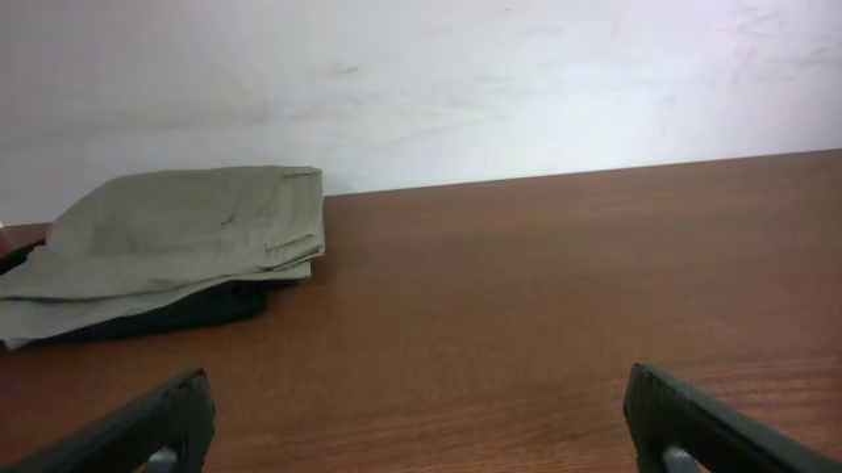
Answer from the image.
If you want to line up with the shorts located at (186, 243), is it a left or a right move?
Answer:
left
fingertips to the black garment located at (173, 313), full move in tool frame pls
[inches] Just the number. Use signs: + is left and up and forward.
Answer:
[8.9, -6.3, 9.6]
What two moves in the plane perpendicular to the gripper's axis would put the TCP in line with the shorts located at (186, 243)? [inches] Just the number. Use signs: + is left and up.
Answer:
[9.2, -4.6]
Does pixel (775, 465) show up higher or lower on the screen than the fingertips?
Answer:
lower
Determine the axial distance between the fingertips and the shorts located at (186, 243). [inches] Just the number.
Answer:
11.8
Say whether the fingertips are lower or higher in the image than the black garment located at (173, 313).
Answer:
lower
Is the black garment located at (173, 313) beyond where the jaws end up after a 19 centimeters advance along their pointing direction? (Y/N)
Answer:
Y
